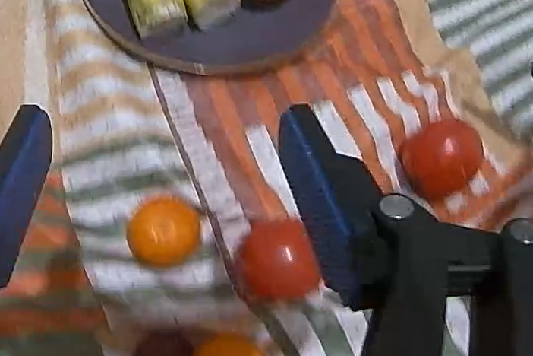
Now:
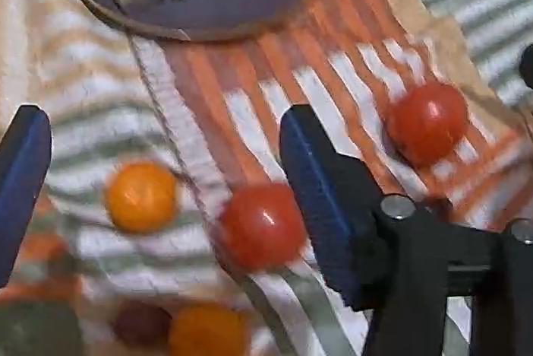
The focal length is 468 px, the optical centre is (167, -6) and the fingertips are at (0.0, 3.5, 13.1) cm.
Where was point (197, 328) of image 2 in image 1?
out of view
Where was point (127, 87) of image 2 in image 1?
[150, 122]
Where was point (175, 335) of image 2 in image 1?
out of view
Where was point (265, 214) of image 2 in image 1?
[284, 250]
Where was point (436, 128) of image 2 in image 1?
[451, 164]
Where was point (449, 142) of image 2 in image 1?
[463, 177]
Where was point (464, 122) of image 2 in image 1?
[478, 157]
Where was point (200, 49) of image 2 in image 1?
[221, 82]
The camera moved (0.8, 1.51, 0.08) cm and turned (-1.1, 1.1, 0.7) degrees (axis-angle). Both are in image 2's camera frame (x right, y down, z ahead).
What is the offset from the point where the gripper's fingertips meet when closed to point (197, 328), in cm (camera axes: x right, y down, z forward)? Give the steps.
Same point in image 1: out of view, so can't triangulate
Depth ≈ 15.7 cm
Right of the camera ≈ 1.3 cm
Down from the camera ≈ 13.8 cm
From the fingertips = (right, down, depth) − fingertips = (1.3, 13.8, 15.7) − (0.0, 3.5, 13.1) = (1.3, 10.3, 2.6) cm
Would closing now pinch that exact spot? no
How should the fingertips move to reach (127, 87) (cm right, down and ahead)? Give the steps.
Same point in image 1: (150, 122)
Lens distortion: small
With the camera's turn undone = (150, 122) rotated by (1.1, -1.1, -0.7) degrees = (143, 113)
Disparity in y = 113 − 87 = 26 px
Pixels from centre = 113 − (-6) = 119 px
Depth = (focal length × move down − pixels from centre × move ahead) / disparity = (468 × 1.51 − 119 × 0.08) / 26 = (706.68 − 9.52) / 26 = 697.16 / 26 = 26.8 cm
Right of the camera = (x − centre x) × depth / focal length = (127 − 167) × 26.8 / 468 = -2.3 cm
Down from the camera = (y − centre y) × depth / focal length = (87 − (-6)) × 26.8 / 468 = 5.3 cm
From the fingertips = (right, down, depth) − fingertips = (-2.3, 5.3, 26.8) − (0.0, 3.5, 13.1) = (-2.3, 1.8, 13.7) cm
Would closing now pinch that exact spot? no
